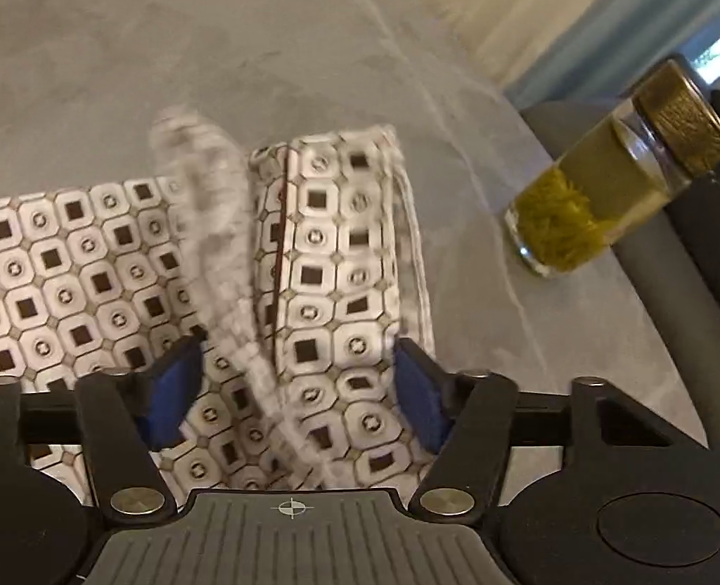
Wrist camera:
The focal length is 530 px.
matt grey table pixel = (5, 19)
distance between the point at (463, 223) and the point at (444, 244) (cm) = 3.3
the point at (688, 100) depth (cm) = 27.2
